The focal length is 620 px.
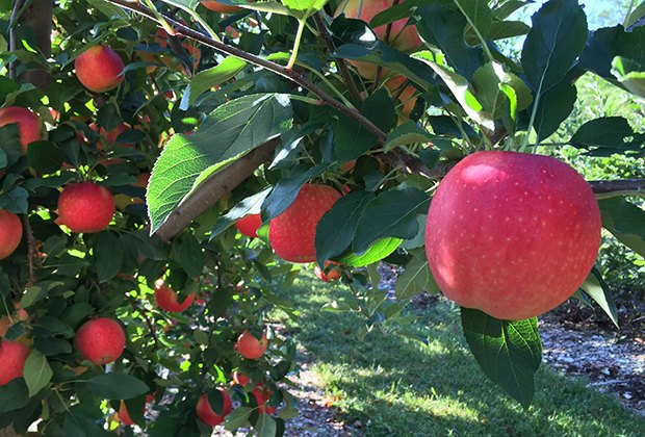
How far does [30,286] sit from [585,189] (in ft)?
3.34

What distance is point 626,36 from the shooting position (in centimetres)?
54

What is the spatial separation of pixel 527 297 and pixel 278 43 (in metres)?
0.70

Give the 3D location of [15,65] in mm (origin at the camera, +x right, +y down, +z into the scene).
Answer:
(-639, -319, 1293)

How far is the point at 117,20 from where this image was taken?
3.50 ft

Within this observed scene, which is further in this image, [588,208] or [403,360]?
[403,360]

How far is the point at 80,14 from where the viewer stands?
4.26 feet

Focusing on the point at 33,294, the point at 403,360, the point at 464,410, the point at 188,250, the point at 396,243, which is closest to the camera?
the point at 396,243

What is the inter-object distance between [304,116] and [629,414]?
338 cm

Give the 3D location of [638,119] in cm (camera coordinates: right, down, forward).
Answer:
(246, -77, 484)

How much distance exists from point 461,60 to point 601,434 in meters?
3.04

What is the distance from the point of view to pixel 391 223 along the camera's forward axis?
57cm

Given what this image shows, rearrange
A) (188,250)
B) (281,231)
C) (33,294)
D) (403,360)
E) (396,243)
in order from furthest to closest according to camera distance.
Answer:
(403,360) > (188,250) > (33,294) > (281,231) > (396,243)

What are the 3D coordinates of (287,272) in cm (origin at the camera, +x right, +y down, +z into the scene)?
(-12, 18, 209)

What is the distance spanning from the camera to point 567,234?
0.50 meters

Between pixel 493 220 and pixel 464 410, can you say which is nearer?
pixel 493 220

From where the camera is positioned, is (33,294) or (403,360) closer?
(33,294)

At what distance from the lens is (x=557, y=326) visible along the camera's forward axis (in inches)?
197

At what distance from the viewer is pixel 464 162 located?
0.54 metres

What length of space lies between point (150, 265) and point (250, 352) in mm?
651

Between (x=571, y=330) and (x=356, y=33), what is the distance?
480 cm

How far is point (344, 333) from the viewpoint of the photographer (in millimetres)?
4773

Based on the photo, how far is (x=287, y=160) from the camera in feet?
2.23
